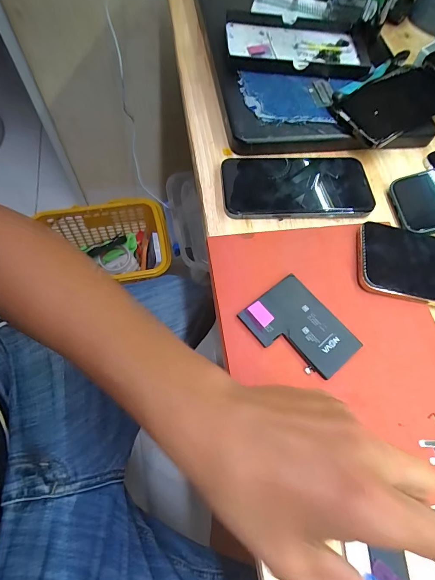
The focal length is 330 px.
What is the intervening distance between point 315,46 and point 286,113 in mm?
121

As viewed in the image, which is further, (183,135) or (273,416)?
(183,135)

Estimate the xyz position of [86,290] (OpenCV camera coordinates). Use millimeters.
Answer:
(-84, 0, 218)

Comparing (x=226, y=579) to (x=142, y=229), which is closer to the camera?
(x=226, y=579)

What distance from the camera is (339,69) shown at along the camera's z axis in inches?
15.14

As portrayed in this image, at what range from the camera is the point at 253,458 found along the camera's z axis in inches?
5.85

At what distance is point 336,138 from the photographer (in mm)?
368

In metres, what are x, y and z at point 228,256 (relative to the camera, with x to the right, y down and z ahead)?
(0.011, -0.031, 0.308)

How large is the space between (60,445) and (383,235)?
42.2cm

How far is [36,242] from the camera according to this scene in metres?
0.240

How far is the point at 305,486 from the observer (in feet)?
0.445

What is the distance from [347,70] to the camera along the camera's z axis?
38.3 cm

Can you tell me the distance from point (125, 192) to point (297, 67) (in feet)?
2.485

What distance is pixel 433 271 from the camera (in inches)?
11.96

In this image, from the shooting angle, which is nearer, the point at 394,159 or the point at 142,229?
the point at 394,159

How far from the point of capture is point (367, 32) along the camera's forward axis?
0.414 meters

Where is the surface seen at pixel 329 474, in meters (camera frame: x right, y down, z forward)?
(0.047, 0.078, 0.135)

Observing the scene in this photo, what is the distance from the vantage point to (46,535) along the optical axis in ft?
1.135

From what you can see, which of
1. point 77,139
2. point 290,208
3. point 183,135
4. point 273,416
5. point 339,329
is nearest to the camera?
point 273,416

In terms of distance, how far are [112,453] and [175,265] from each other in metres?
0.526

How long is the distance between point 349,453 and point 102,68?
79.6 cm

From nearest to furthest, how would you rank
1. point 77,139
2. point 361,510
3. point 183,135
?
point 361,510 < point 77,139 < point 183,135

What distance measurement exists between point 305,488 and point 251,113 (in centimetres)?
36.0
